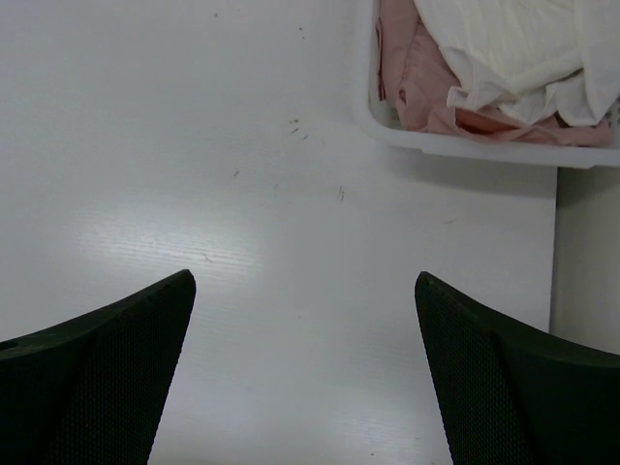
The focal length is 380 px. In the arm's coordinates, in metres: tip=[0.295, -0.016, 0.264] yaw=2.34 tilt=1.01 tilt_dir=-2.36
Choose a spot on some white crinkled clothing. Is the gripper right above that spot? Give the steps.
White crinkled clothing: pixel (537, 58)
Where the gripper would land: (320, 282)
Gap right in the image ≈ 0.200 m
Gap up in the image ≈ 0.204 m
Image right, in the arm's axes = (cos(yaw), sin(yaw)) = (cos(2.34), sin(2.34)) = (-0.696, 0.718)
Image up, in the arm's axes = (-sin(yaw), cos(yaw)) = (-0.718, -0.696)
Move = gap right × image right + gap up × image up = 0.200 × (-0.696, 0.718) + 0.204 × (-0.718, -0.696) = (-0.286, 0.002) m
Goal = tip + move = (0.295, -0.016) + (-0.286, 0.002) = (0.009, -0.014) m
Length of the move = √((-0.286)² + 0.002²) = 0.286 m
Lined up (within 0.02 m)? 0.286 ≥ 0.02, so no
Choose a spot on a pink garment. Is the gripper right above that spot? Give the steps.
Pink garment: pixel (417, 77)
Where the gripper would land: (320, 282)
Gap right in the image ≈ 0.090 m
Gap up in the image ≈ 0.190 m
Image right, in the arm's axes = (cos(yaw), sin(yaw)) = (cos(2.34), sin(2.34)) = (-0.696, 0.718)
Image up, in the arm's axes = (-sin(yaw), cos(yaw)) = (-0.718, -0.696)
Move = gap right × image right + gap up × image up = 0.090 × (-0.696, 0.718) + 0.190 × (-0.718, -0.696) = (-0.199, -0.068) m
Goal = tip + move = (0.295, -0.016) + (-0.199, -0.068) = (0.096, -0.084) m
Length of the move = √((-0.199)² + (-0.068)²) = 0.210 m
Lined up (within 0.02 m)? 0.210 ≥ 0.02, so no
